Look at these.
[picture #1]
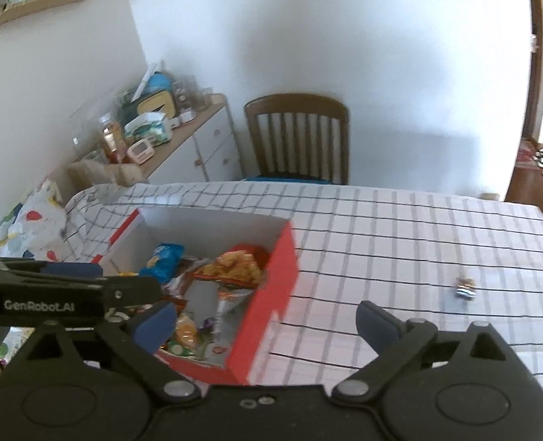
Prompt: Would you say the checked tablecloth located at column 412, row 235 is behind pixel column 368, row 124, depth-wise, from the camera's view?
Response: No.

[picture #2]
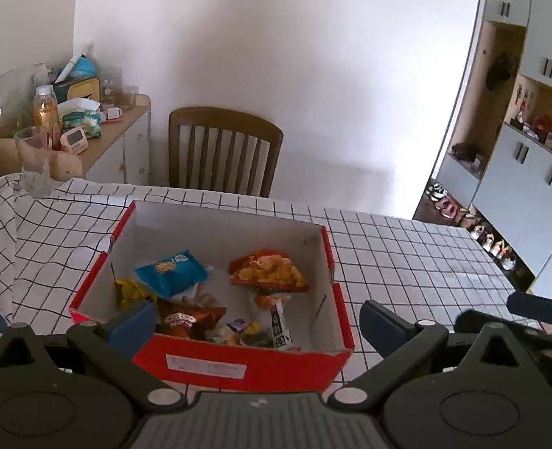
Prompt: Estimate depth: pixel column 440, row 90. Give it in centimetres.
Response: Somewhere near 115.2 centimetres.

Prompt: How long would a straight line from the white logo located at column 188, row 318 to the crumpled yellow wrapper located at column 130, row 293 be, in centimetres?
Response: About 9.3 centimetres.

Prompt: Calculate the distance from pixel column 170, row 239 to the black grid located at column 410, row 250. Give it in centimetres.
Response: About 47.7 centimetres, straight-line.

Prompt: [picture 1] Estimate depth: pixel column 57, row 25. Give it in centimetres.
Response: Looks like 63.7 centimetres.

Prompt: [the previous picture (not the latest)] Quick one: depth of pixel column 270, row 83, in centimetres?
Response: Its depth is about 109.1 centimetres.

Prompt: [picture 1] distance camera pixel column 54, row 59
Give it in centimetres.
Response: About 67.3 centimetres.

